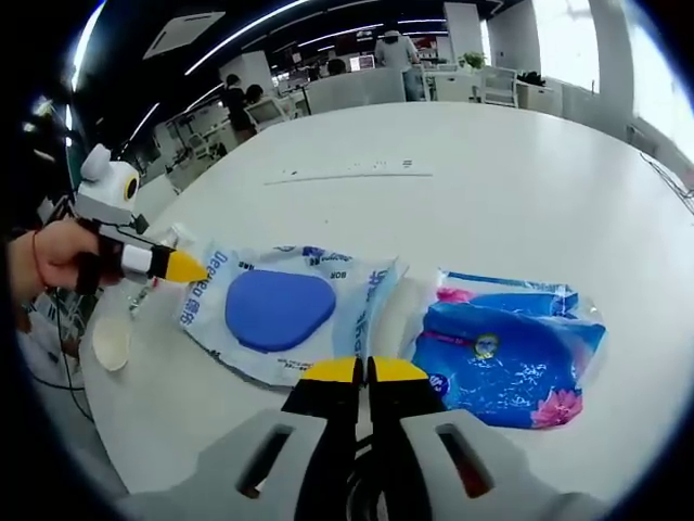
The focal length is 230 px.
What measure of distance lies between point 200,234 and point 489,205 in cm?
42.6

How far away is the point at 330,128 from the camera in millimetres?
573

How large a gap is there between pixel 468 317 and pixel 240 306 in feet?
0.60

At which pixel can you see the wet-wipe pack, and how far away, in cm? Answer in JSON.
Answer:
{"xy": [282, 309], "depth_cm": 17.2}

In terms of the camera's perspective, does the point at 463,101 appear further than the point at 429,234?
Yes

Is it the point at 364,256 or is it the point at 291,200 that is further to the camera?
the point at 291,200

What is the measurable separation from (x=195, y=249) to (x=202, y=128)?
5207 mm

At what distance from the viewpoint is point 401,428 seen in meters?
0.05

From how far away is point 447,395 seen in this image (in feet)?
0.35

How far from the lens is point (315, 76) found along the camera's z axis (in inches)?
99.46

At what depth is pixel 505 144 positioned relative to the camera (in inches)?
13.06

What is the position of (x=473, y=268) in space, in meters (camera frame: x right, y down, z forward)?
(0.095, 0.013, 0.174)

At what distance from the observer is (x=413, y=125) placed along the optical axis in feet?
1.52

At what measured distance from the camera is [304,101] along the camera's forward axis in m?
2.92

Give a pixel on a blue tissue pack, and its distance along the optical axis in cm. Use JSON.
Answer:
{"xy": [504, 353], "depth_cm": 11.1}

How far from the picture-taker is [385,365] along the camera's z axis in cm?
9.3

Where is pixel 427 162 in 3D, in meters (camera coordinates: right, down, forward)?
(0.103, -0.137, 0.315)

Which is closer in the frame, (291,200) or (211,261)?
(211,261)

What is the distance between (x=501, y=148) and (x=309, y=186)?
0.34m
